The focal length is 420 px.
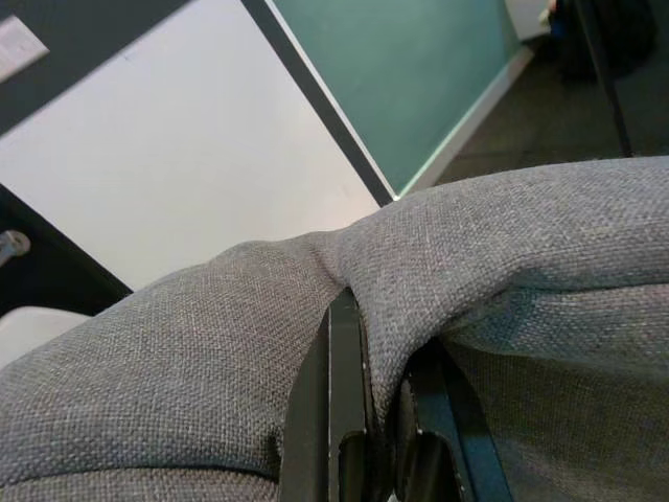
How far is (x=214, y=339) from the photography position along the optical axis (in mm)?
92

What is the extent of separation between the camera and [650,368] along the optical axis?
74 millimetres

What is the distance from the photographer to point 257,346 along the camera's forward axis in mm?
93

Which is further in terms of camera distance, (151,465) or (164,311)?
(164,311)

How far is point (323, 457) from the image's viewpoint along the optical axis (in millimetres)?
64

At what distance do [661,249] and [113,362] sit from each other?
3.96 inches

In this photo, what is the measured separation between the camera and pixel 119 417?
0.076 meters

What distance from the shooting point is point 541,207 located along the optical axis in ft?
0.252

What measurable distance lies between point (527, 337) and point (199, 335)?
66mm

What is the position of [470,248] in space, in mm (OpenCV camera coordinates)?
(25, 1, 76)

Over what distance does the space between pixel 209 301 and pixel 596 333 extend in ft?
0.268

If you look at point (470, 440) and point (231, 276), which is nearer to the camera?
point (470, 440)

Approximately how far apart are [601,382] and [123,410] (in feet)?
0.317

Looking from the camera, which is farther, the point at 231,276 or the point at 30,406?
the point at 231,276

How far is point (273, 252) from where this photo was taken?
137mm

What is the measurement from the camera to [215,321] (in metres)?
0.098

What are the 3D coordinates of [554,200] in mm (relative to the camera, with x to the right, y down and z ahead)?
(40, -8, 77)

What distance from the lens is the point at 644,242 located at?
66 millimetres

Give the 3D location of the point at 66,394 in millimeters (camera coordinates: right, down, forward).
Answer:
(-51, 28, 81)
